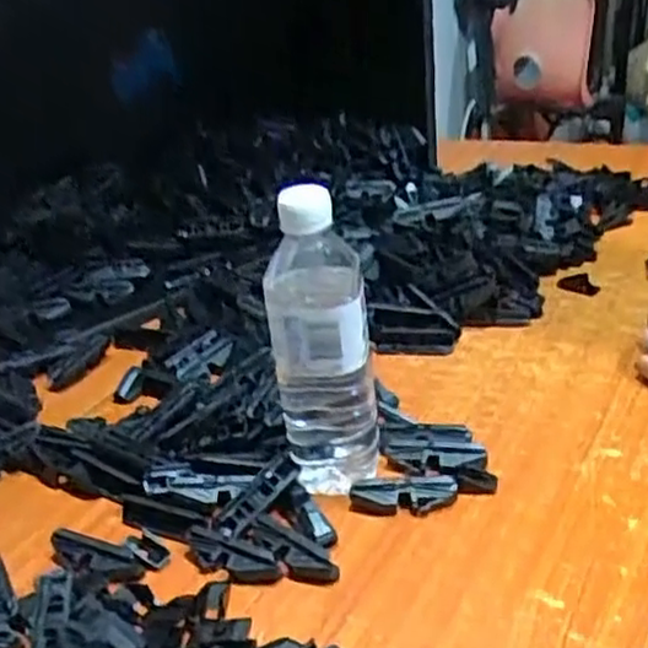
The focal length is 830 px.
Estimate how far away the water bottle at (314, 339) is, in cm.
55.0
